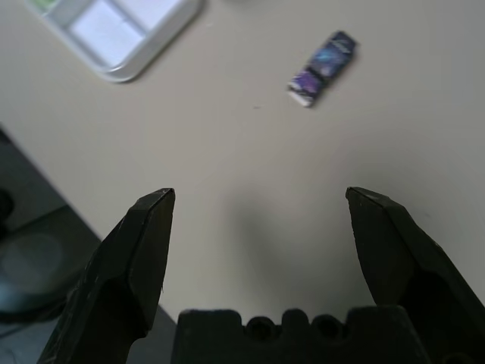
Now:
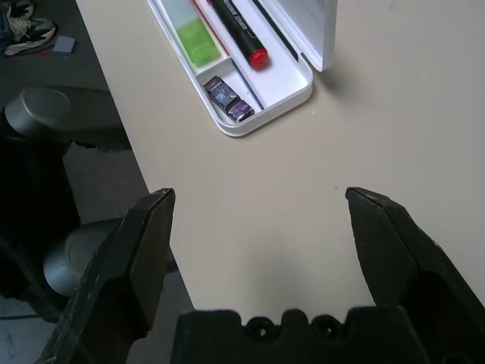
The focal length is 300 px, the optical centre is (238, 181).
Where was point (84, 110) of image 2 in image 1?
out of view
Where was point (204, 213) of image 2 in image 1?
[128, 185]
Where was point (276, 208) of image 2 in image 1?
[206, 157]
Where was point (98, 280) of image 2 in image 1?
on the gripper
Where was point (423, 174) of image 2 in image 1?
[356, 76]
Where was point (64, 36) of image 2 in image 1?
out of view
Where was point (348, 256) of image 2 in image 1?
[295, 189]
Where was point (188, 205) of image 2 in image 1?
[106, 182]
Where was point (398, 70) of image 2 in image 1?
out of view
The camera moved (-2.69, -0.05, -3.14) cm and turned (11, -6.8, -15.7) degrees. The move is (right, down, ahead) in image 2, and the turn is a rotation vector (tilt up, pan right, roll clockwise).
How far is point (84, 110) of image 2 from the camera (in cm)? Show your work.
Same point in image 1: out of view, so can't triangulate
Depth: about 46.1 cm
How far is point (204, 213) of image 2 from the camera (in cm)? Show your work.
Same point in image 1: (128, 185)
Lens distortion: small
Without the rotation = (128, 185) rotated by (-11, 6.8, 15.7) degrees = (161, 217)
Disparity in x = 161 - 204 = -43 px
Pixels from centre = 161 - 238 = -77 px
Depth = (focal length * move right - pixels from centre * move ahead) / disparity = (300 * (-2.69) - (-77) * (-3.14)) / (-43) = (-807 - 241.78) / (-43) = -1048.78 / (-43) = 24.4 cm
